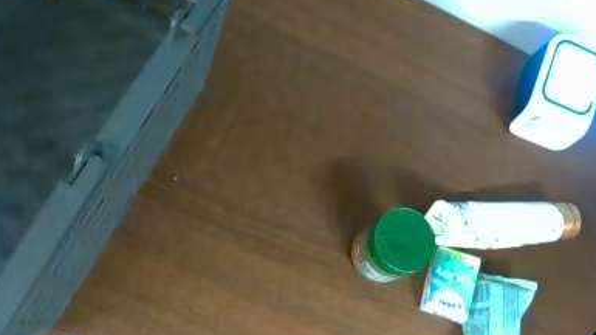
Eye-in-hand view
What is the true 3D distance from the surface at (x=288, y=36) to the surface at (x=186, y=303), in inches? 13.7 inches
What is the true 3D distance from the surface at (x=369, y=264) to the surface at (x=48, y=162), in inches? 13.5 inches
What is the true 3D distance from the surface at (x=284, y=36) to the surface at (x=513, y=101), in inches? 12.9 inches
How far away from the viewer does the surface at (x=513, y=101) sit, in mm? 684 millimeters
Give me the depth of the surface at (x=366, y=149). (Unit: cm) 61.5 centimeters
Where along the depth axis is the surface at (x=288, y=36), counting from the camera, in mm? 650 millimeters
